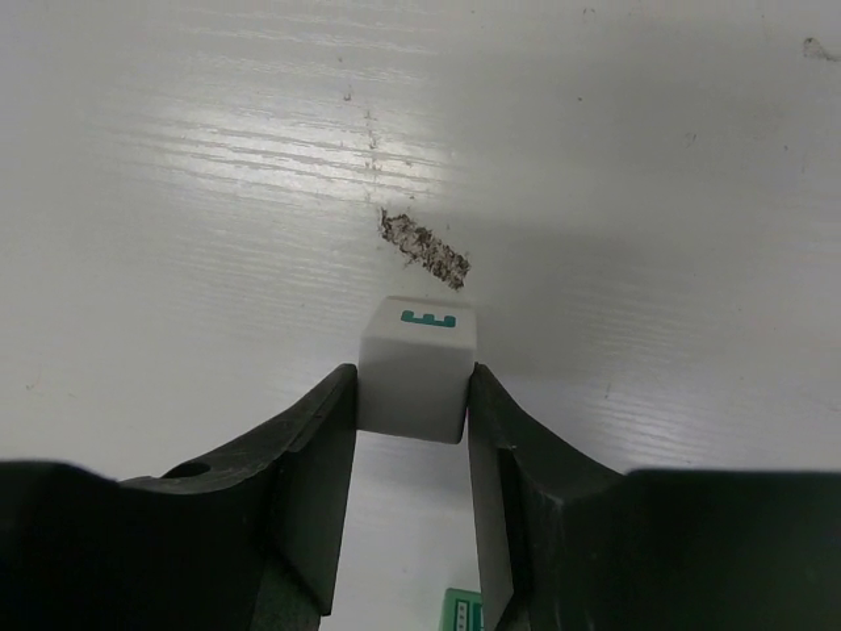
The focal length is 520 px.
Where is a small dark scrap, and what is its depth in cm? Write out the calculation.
Pixel: (401, 230)
Edge pixels: (381, 219), (465, 275)
Apparent size = √((465 - 381)² + (275 - 219)²) = 101 px
Actual size ≈ 3.0 cm
Depth = focal length × actual size / apparent size = 520 × 3.0 / 101 = 15.4 cm
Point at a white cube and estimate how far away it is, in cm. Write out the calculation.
Pixel: (418, 342)
Edge pixels: (358, 359), (469, 376)
Apparent size = √((469 - 358)² + (376 - 359)²) = 112 px
Actual size ≈ 2.9 cm
Depth = focal length × actual size / apparent size = 520 × 2.9 / 112 = 13.5 cm
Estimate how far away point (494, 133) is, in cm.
14.3
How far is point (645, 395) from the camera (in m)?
0.163
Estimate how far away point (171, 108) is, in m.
0.148
